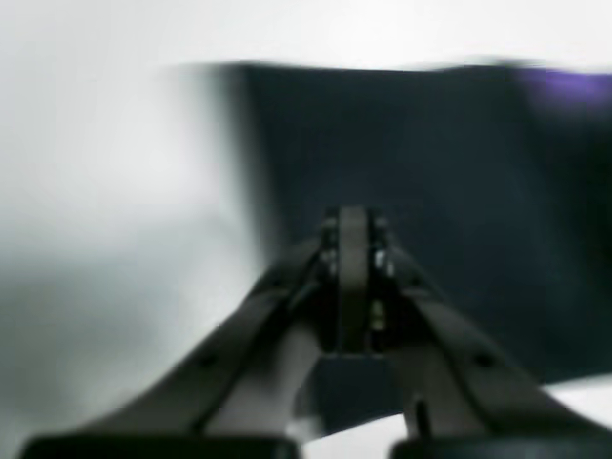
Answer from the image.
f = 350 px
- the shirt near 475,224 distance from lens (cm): 20.8
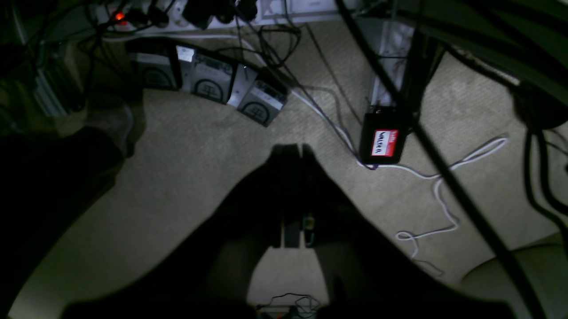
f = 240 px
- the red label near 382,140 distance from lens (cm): 58.1
